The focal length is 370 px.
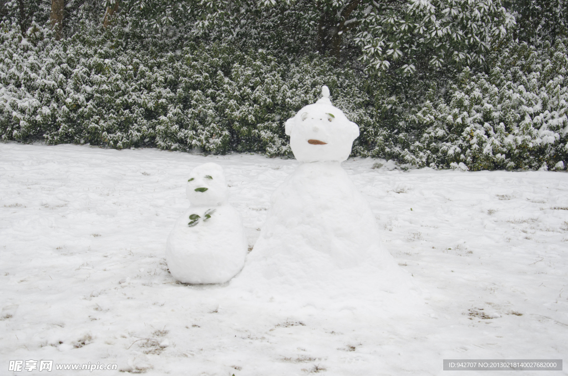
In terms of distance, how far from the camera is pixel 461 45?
8828 millimetres

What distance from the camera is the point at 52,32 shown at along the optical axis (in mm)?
10734

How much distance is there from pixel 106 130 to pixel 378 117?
7.24 m

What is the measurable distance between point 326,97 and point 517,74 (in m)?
7.43

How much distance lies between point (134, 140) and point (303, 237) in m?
7.91

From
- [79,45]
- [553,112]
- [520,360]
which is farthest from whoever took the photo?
[79,45]

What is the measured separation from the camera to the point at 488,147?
8.55 m

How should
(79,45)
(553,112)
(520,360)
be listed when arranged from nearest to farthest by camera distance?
(520,360), (553,112), (79,45)

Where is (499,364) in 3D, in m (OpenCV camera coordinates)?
(1.49, 1.22, 2.56)

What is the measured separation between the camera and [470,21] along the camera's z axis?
28.5 ft

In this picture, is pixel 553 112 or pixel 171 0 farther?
pixel 171 0

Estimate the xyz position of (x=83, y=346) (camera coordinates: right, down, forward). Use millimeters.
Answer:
(-1410, 1114, 2594)

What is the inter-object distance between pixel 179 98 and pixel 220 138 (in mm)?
1535

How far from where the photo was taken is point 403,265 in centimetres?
428

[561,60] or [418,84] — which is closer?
[561,60]

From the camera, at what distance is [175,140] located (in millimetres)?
10156

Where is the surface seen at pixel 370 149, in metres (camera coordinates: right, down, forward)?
(2.49, -1.11, 10.59)

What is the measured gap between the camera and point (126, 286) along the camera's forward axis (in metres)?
3.54

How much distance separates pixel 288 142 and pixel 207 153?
7.57 ft

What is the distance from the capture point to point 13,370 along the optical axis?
232 cm

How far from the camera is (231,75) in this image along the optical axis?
1005cm

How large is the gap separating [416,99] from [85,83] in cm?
889
